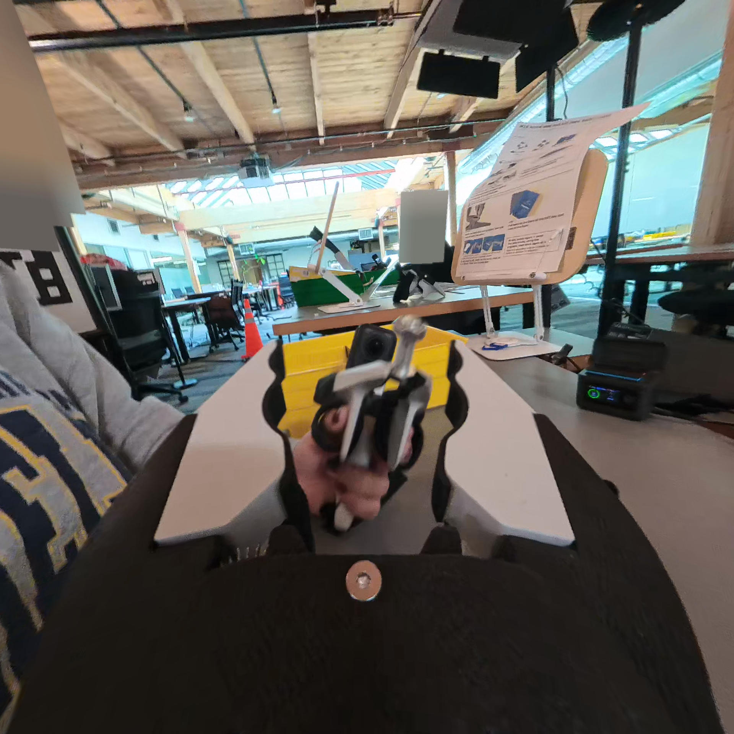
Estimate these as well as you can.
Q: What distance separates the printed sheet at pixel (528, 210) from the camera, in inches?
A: approx. 25.1 in
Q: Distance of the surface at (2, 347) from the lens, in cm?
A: approx. 22.2 cm
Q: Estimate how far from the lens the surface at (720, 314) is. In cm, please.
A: approx. 180.6 cm
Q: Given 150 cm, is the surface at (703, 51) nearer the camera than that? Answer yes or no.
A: no
